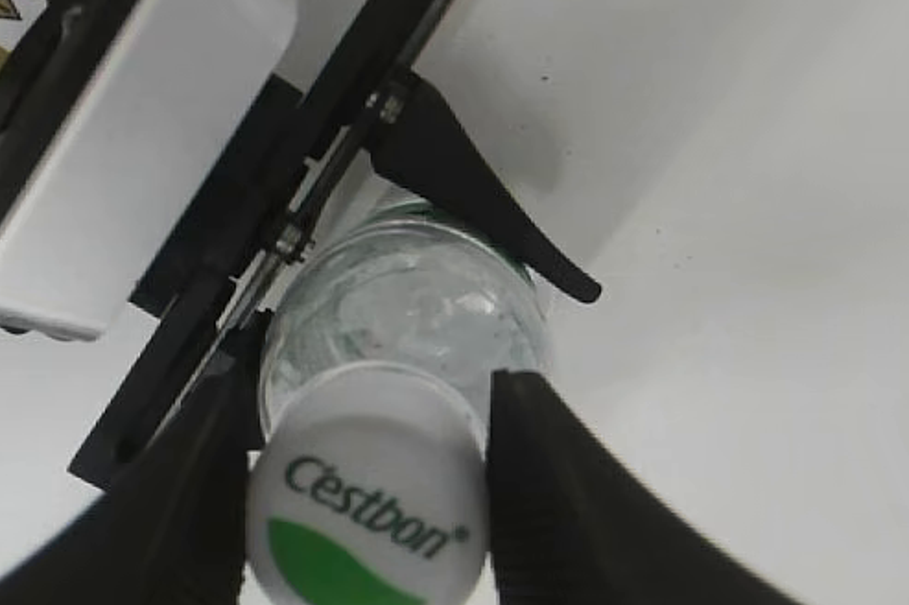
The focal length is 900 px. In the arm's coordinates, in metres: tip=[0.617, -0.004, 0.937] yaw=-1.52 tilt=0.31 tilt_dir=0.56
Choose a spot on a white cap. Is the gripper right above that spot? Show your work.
White cap: at (367, 541)
Where the gripper would land: (372, 441)
Error right in the picture ≈ 0.003 m
Error up in the picture ≈ -0.003 m
Picture right, in the arm's axes = (cos(yaw), sin(yaw)) = (cos(-1.52), sin(-1.52)) = (0.051, -0.999)
Picture up, in the arm's axes = (-sin(yaw), cos(yaw)) = (0.999, 0.051)
Move = error right × picture right + error up × picture up = 0.003 × (0.051, -0.999) + (-0.003) × (0.999, 0.051) = (-0.003, -0.003) m
New position = tip + move = (0.617, -0.004) + (-0.003, -0.003) = (0.614, -0.007) m
Distance to move = √((-0.003)² + (-0.003)²) = 0.004 m
Lined up (within 0.02 m)? 0.004 < 0.02, so yes
